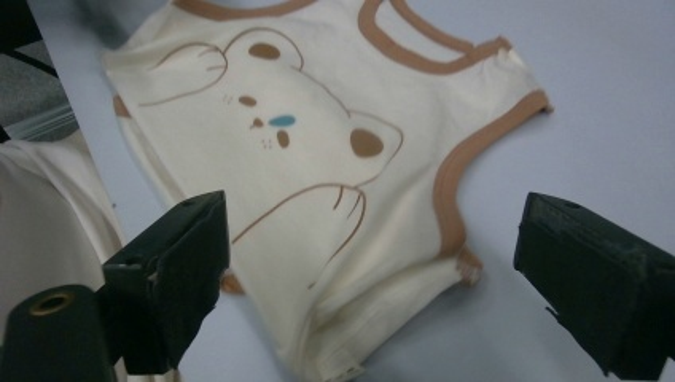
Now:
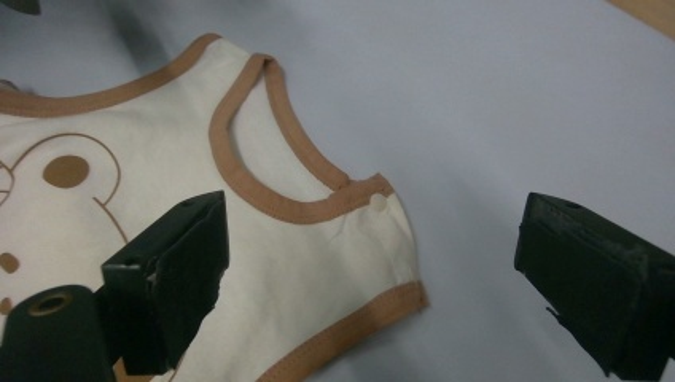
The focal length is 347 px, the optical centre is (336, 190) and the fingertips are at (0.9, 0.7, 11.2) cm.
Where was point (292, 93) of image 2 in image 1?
[411, 2]
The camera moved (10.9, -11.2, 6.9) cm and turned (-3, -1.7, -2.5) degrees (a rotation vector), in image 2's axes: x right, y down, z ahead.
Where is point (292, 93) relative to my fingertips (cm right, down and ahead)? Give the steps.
In image 1: (411, 2)
Lens distortion: small
With the camera's turn undone = (411, 2) rotated by (3, 1.7, 2.5) degrees = (433, -20)
Parallax in x = 433 − 292 = 141 px
Pixels from centre = 433 − 336 = 97 px
Depth = (focal length × move right − pixels from centre × move ahead) / parallax = (347 × 10.9 − 97 × 6.9) / 141 = (3782.3 − 669.3) / 141 = 3113 / 141 = 22.1 cm
Right of the camera = (x − centre x) × depth / focal length = (292 − 336) × 22.1 / 347 = -2.8 cm
Down from the camera = (y − centre y) × depth / focal length = (93 − 190) × 22.1 / 347 = -6.2 cm
From the fingertips = (right, down, depth) − fingertips = (-2.8, -6.2, 22.1) − (0.9, 0.7, 11.2) = (-3.7, -6.9, 10.9) cm
Would closing now pinch that exact spot? no
